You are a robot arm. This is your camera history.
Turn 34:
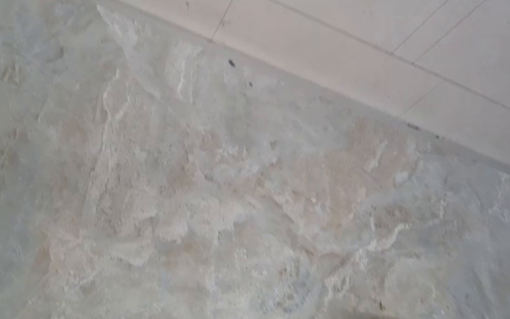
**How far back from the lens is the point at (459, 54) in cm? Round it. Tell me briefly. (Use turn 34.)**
From the lens, the point at (459, 54) is about 58cm away.

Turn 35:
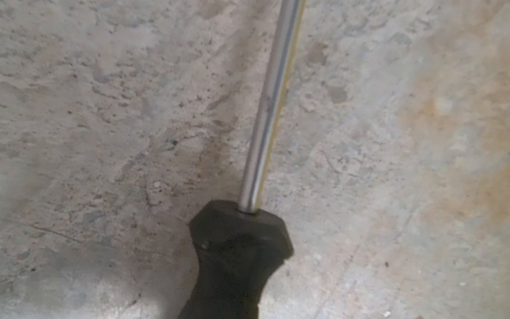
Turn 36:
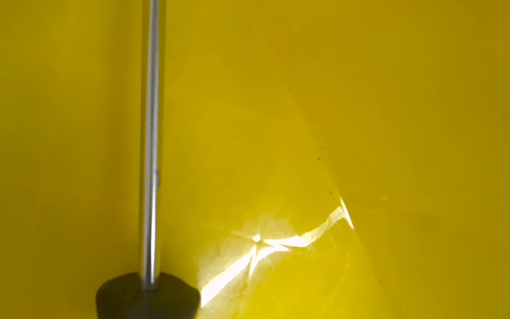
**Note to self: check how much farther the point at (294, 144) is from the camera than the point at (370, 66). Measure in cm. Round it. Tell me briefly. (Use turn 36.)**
From the viewpoint, the point at (294, 144) is farther than the point at (370, 66) by approximately 2cm.

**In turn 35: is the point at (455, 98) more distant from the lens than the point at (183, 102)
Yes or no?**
yes

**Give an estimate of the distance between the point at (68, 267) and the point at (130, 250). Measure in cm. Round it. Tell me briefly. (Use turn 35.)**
The straight-line distance between the point at (68, 267) and the point at (130, 250) is 2cm.

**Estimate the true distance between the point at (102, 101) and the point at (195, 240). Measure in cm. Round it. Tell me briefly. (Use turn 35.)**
The distance separating the point at (102, 101) and the point at (195, 240) is roughly 5cm.

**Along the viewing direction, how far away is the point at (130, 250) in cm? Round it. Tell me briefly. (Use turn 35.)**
The point at (130, 250) is at a depth of 11cm.

